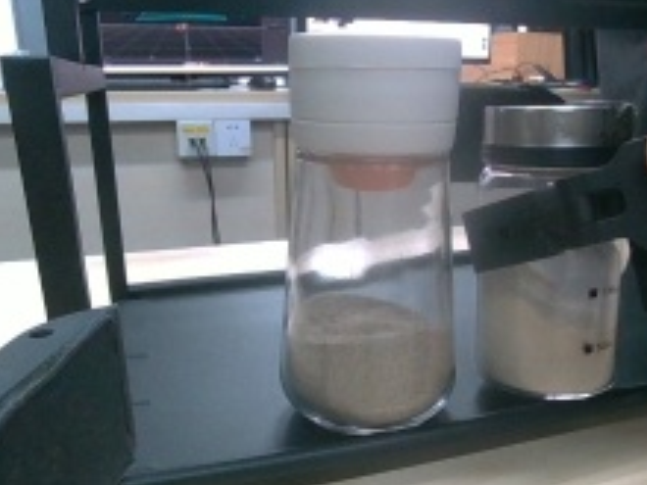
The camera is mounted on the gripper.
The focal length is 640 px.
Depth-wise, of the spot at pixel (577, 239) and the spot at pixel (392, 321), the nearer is the spot at pixel (577, 239).
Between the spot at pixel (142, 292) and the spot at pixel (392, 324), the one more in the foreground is the spot at pixel (392, 324).
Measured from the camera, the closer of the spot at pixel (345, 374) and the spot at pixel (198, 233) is the spot at pixel (345, 374).
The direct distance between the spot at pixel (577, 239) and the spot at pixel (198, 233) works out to 1.60 m.
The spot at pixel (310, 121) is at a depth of 0.22 m.
